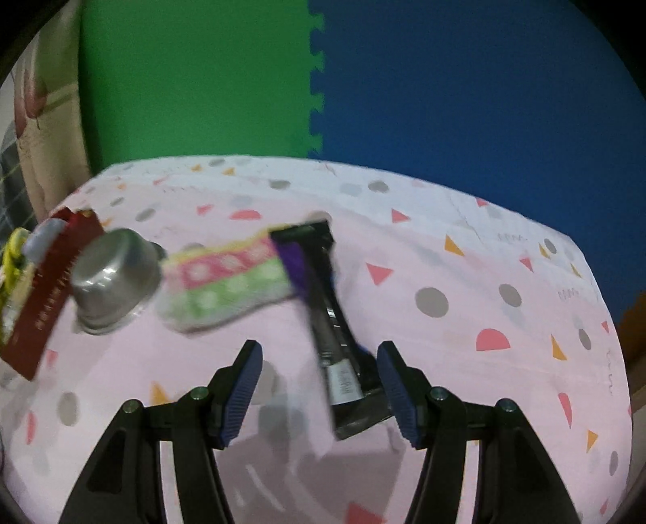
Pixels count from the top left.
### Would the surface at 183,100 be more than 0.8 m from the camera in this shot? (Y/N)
N

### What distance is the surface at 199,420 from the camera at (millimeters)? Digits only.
61

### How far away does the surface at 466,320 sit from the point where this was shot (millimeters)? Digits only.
182

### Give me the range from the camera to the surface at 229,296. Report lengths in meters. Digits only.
0.173

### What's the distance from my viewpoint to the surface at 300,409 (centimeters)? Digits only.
13.7

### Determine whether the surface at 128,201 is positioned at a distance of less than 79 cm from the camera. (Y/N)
Y

